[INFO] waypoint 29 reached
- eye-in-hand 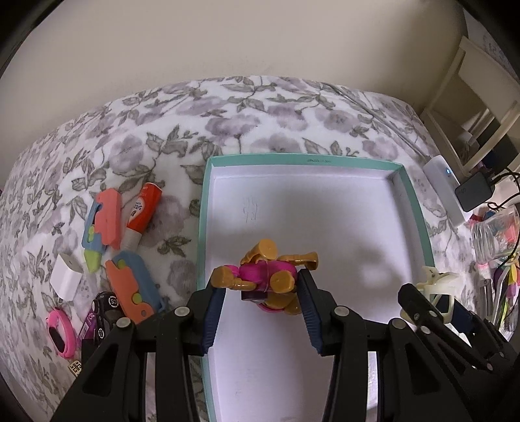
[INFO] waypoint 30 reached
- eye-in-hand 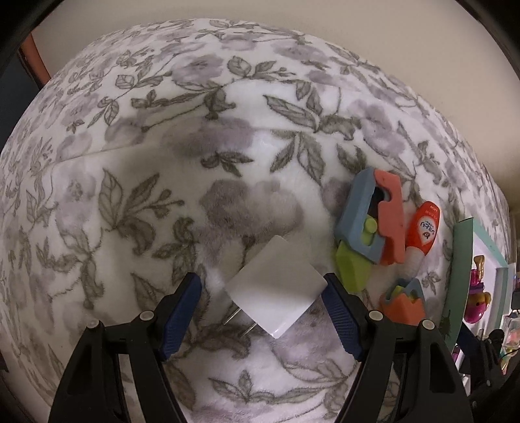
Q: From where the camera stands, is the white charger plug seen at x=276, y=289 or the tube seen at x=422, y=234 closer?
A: The white charger plug.
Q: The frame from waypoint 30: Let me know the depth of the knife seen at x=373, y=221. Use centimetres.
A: 12.1 cm.
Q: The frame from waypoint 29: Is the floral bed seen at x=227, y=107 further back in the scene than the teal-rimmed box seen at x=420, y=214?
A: Yes.
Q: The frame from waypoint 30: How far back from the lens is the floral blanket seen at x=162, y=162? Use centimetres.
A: 13.5 cm.
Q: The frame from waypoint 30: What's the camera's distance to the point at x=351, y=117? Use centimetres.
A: 16.1 cm.
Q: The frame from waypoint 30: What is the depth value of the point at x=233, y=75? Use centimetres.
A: 16.6 cm.
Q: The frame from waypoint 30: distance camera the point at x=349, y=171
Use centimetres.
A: 14.7 cm.
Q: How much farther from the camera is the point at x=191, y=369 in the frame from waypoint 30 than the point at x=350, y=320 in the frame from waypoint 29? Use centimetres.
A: 3.6 cm.
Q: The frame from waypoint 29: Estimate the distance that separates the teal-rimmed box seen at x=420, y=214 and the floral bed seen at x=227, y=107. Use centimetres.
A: 29.2 cm.
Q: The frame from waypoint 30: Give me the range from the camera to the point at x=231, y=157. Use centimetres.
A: 14.0 cm.
